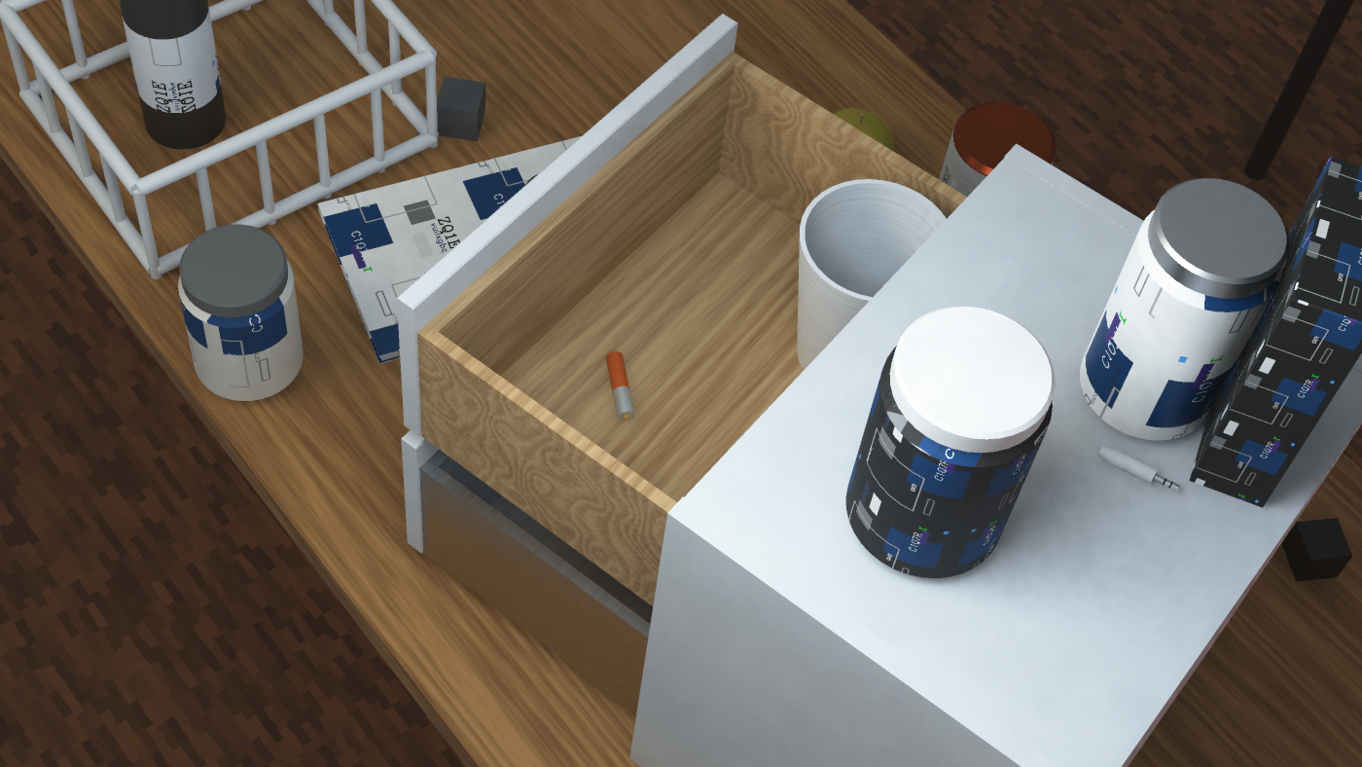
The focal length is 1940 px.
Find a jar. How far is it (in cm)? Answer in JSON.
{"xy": [1183, 308], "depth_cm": 91.8}
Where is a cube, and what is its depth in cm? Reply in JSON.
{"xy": [1316, 549], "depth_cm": 129.9}
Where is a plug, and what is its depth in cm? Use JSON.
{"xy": [1134, 466], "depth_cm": 99.2}
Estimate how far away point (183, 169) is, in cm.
131.3
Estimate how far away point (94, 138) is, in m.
1.32
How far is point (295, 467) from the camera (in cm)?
130.2
